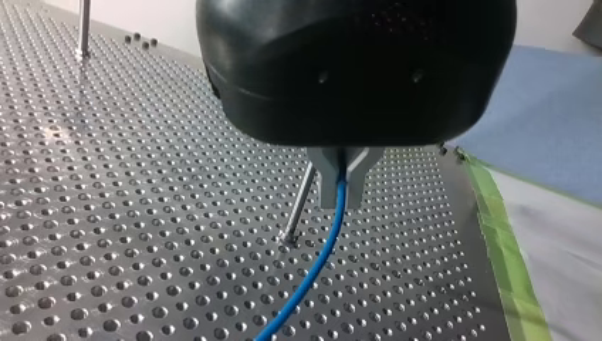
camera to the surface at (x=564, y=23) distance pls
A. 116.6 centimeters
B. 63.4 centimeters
A
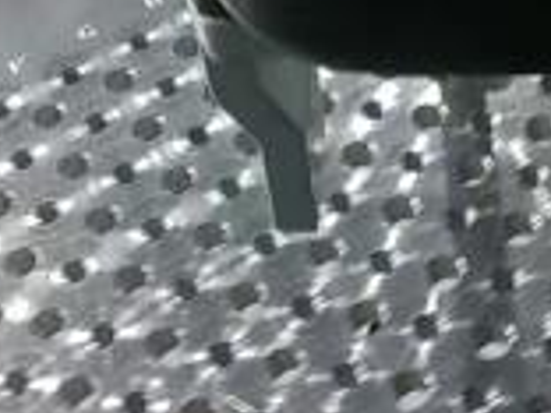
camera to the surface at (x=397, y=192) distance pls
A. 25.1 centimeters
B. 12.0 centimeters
A
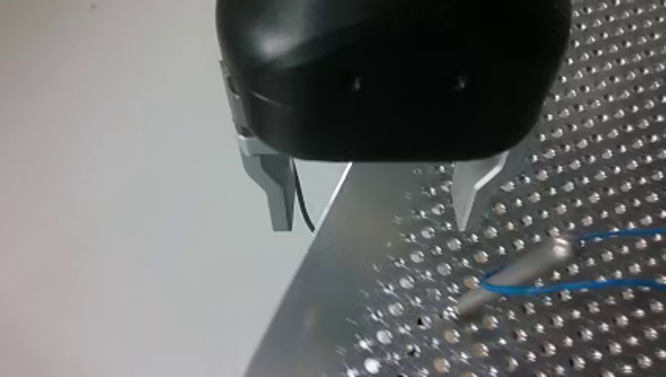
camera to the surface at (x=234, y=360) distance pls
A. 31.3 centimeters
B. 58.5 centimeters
A
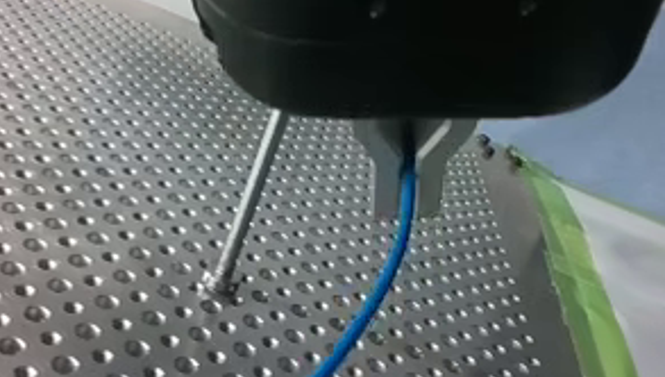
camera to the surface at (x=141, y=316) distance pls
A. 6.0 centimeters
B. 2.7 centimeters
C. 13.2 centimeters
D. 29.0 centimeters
D
